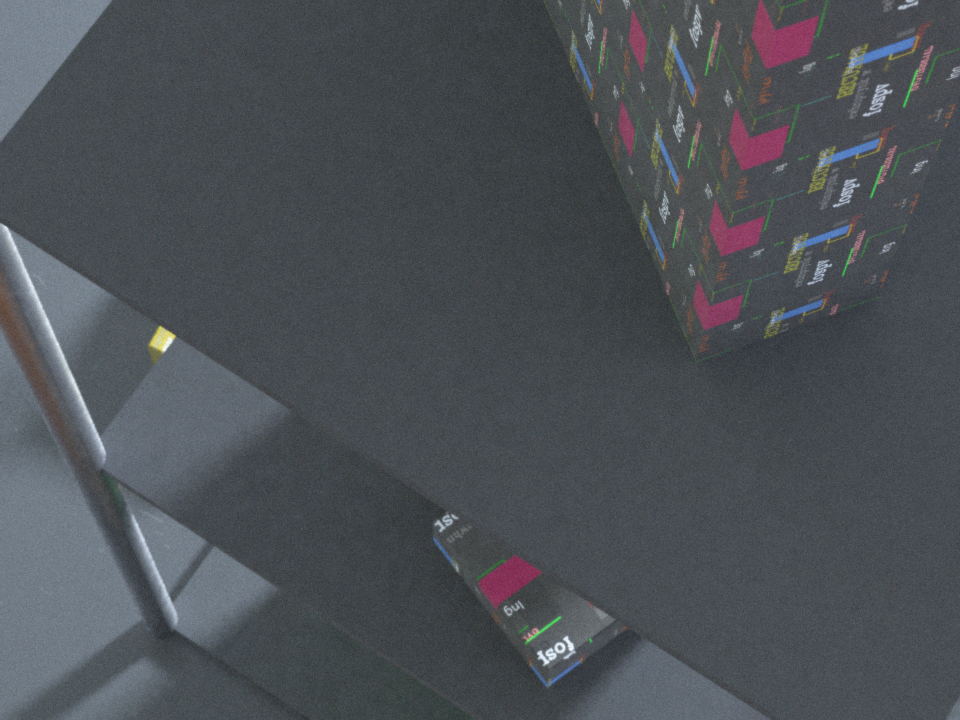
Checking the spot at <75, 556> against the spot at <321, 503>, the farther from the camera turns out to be the spot at <75, 556>.
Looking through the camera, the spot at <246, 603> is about 1.28 metres away.
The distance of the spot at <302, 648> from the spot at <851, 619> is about 0.57 metres.
